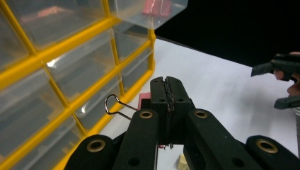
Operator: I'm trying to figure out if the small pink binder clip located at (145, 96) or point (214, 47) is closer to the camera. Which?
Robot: That's the small pink binder clip located at (145, 96).
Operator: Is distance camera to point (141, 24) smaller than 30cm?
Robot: yep
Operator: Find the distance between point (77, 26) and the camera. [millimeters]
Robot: The camera is 205mm from point (77, 26).
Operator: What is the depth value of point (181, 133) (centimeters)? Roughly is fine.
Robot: Approximately 8cm.
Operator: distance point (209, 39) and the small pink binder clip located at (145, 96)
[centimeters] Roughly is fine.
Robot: I'd say 139cm.
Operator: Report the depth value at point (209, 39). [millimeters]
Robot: The camera is 1327mm from point (209, 39).
